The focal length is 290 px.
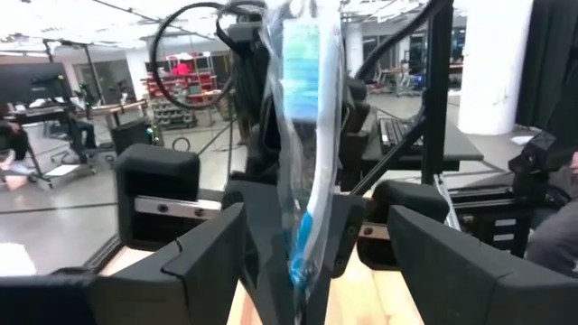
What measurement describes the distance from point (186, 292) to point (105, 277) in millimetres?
25

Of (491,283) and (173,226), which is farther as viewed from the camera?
(173,226)

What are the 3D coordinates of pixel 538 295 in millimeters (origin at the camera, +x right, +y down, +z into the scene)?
(42, 22, 49)

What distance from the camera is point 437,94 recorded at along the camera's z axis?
56.2cm

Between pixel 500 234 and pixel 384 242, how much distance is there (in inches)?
28.60

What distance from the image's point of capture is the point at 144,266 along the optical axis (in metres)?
0.06

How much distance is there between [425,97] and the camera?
0.57 meters

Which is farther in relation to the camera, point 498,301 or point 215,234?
point 215,234

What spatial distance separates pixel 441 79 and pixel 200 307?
0.60 m

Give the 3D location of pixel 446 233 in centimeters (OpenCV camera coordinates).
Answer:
(4.3, 1.9, 8.0)

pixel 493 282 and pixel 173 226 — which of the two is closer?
pixel 493 282

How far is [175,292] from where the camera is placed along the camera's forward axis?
0.06 metres

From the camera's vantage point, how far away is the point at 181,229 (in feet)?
0.60

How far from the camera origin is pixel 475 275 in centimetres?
6.3

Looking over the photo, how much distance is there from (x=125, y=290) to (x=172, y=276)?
0.02m

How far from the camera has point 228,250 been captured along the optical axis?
3.39 inches

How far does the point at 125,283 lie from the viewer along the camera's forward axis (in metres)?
0.04

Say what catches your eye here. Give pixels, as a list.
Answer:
- wrapped toothbrush (302,107)
